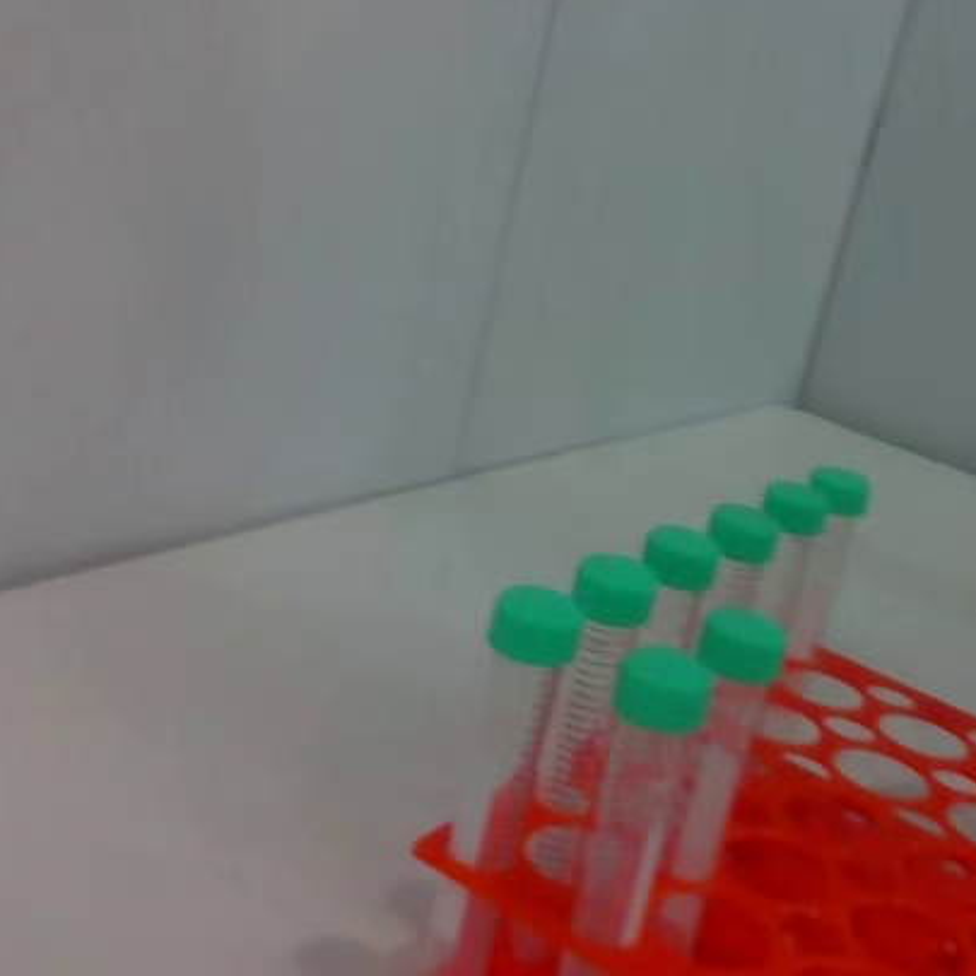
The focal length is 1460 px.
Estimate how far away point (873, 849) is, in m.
0.397
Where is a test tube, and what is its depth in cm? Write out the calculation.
Pixel: (666, 688)
Opposite edges: (603, 789), (676, 805)
Apparent span = √((676 − 603)² + (805 − 789)²) = 75 px
Real span ≈ 1.7 cm
Depth = focal length × real span / apparent span = 1460 × 1.7 / 75 = 33.1 cm
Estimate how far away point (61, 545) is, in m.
0.553
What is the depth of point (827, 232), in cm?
99.8
